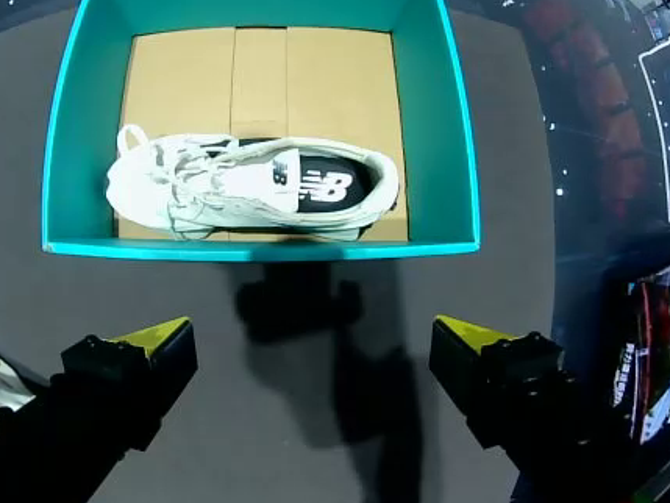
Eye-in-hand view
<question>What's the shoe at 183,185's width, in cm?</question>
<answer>7.3</answer>
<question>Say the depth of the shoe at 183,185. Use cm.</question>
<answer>26.6</answer>
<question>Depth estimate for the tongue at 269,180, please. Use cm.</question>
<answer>27.0</answer>
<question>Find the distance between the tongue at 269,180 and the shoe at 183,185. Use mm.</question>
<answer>74</answer>
